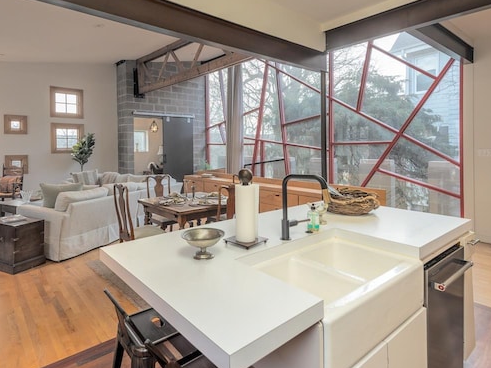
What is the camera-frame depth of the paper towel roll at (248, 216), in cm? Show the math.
Edge pixels: (246, 184), (246, 243)
Real size parallel to the image plane ≈ 26.0 cm
Apparent size = 243 - 184 = 59 px
Focal length ≈ 330 px
Distance = focal length × real size / apparent size = 330 × 26.0 / 59 = 145.4 cm
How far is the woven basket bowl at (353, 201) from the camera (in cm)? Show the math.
Edge pixels: (328, 199), (380, 204)
Real size parallel to the image plane ≈ 33.3 cm
Apparent size = √((380 - 328)² + (204 - 199)²) = 52 px
Distance = focal length × real size / apparent size = 330 × 33.3 / 52 = 211.3 cm
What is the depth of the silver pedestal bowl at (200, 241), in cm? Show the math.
Edge pixels: (181, 235), (224, 235)
Real size parallel to the image plane ≈ 17.6 cm
Apparent size = 224 - 181 = 43 px
Distance = focal length × real size / apparent size = 330 × 17.6 / 43 = 135.1 cm
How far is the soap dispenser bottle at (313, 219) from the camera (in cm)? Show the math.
Edge pixels: (313, 202), (313, 232)
Real size parallel to the image plane ≈ 15.6 cm
Apparent size = 232 - 202 = 30 px
Distance = focal length × real size / apparent size = 330 × 15.6 / 30 = 171.6 cm
